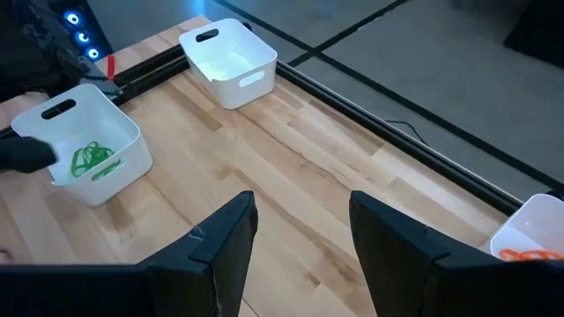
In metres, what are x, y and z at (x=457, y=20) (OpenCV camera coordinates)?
(1.464, -1.125, 2.347)

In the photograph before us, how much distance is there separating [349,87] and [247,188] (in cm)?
157.2

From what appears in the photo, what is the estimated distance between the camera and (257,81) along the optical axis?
1.849 ft

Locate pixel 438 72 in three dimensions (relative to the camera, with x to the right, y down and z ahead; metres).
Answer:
(1.083, -0.578, 1.956)

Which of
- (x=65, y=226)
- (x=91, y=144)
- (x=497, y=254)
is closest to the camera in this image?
(x=497, y=254)

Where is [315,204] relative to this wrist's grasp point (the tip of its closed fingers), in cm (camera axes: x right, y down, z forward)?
(4.5, 5.7, 34.3)

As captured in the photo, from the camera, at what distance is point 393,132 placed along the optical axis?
1.717 feet

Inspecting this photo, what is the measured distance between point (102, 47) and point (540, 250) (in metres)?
2.403

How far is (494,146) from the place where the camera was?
156.5 centimetres

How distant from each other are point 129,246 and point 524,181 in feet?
5.808

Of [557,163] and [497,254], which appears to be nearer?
[497,254]

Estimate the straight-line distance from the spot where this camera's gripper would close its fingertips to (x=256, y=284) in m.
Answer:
0.315

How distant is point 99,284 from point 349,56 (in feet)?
7.354

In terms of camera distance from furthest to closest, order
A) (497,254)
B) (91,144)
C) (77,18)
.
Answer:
(77,18)
(91,144)
(497,254)

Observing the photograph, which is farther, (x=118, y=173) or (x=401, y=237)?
(x=118, y=173)

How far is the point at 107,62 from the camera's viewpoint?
675 mm

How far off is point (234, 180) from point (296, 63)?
5.662ft

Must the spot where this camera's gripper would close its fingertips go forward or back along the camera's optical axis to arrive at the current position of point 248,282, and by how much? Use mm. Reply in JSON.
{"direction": "forward", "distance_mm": 275}

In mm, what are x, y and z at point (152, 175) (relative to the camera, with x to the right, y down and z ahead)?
(-218, 32, 490)

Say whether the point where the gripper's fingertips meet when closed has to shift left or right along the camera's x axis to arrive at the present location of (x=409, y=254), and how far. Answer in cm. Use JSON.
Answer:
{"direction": "right", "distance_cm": 2.0}

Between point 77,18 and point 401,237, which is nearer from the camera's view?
point 401,237

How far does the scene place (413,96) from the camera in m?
1.815

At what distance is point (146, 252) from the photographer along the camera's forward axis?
41.0 cm

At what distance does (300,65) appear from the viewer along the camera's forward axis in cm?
202.9

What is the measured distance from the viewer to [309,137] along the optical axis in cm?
53.5

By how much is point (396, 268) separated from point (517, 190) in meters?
1.754

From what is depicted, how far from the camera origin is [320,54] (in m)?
2.108
